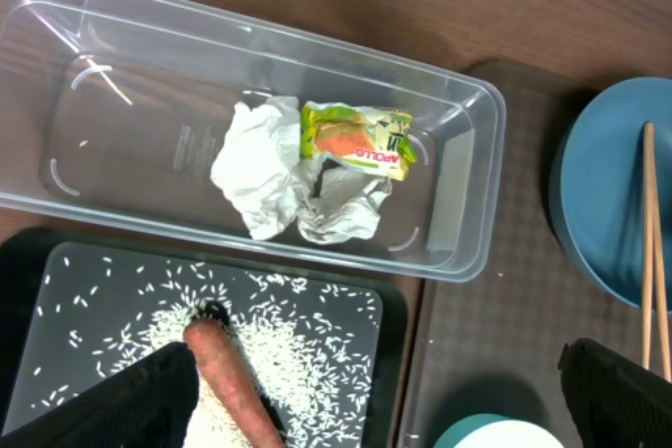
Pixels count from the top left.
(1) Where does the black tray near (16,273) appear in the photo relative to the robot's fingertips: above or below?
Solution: above
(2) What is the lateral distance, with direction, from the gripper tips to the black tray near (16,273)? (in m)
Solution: 0.244 metres left
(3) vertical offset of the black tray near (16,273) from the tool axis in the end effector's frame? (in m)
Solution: 0.090 metres down
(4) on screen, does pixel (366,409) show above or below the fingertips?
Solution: below
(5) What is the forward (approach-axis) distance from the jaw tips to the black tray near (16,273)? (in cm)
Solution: around 16.7 centimetres
